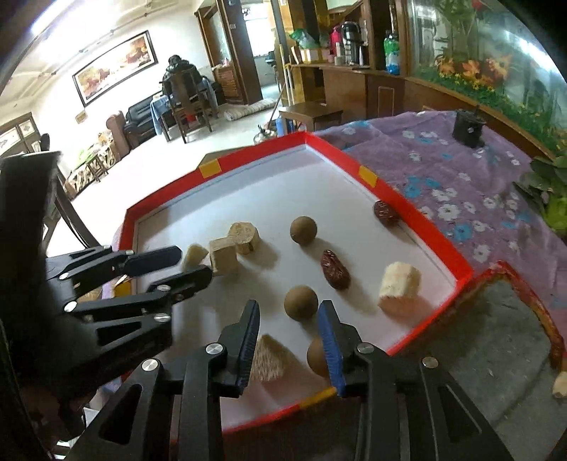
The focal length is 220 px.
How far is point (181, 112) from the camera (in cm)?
215.3
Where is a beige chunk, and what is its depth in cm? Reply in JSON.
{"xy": [247, 237], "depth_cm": 17.3}
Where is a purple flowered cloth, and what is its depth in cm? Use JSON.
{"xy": [463, 188], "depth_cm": 20.1}
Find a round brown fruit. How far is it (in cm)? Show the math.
Position in the image: (300, 303)
Opposite edges: (296, 286), (305, 319)
Size in the image = sqrt((305 - 296)^2 + (319 - 286)^2) = 34 px
Actual size: about 2.2 cm
Distance from the camera = focal length * actual size / size in the image = 220 * 2.2 / 34 = 14.2 cm
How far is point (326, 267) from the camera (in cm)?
15.4
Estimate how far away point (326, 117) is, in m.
1.103
